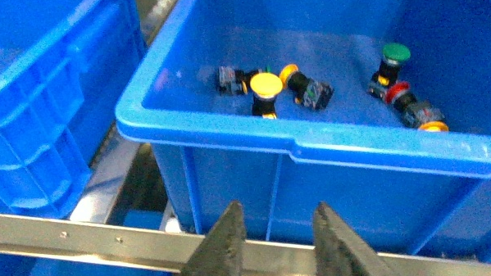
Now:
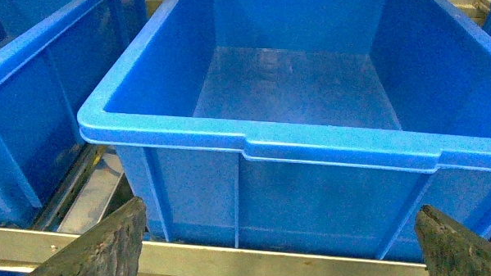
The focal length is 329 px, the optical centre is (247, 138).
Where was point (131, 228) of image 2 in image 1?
on the gripper
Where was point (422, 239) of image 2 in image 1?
on the gripper
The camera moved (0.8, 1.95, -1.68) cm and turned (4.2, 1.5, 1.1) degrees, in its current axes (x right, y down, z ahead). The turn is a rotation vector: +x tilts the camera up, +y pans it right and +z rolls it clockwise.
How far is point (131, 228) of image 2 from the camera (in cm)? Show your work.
Same point in image 1: it moves with the camera, so can't triangulate
Estimated depth ≈ 8.9 cm
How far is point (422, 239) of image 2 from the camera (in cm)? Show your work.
Same point in image 1: it moves with the camera, so can't triangulate
Estimated depth ≈ 9.5 cm
